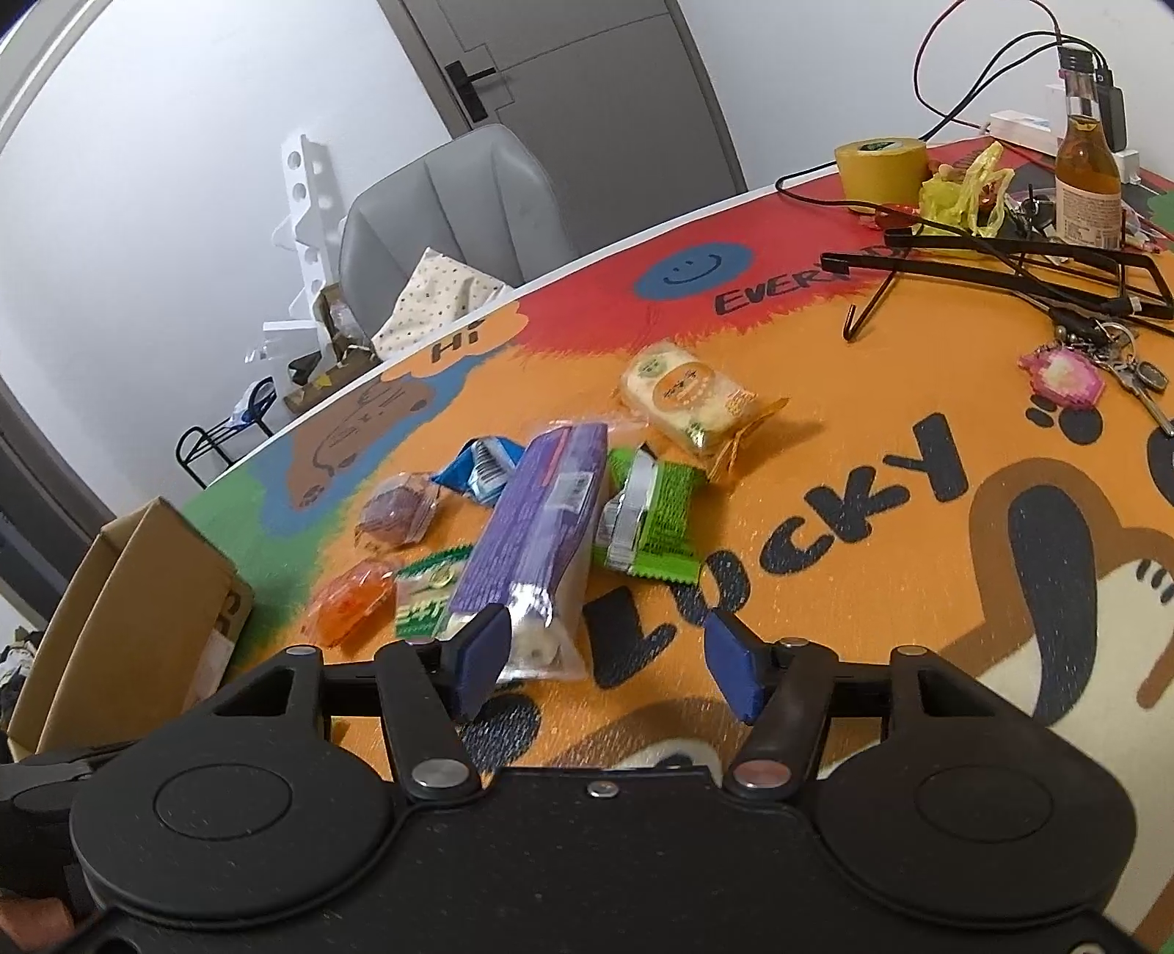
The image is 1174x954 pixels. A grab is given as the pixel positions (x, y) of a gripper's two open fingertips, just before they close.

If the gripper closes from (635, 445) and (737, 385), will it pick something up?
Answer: Yes

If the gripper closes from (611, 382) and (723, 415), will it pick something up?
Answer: No

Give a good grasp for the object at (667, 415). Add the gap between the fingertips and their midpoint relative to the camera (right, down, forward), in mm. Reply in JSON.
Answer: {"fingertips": [[599, 442], [718, 356]], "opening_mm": 82, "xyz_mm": [31, -46, 286]}

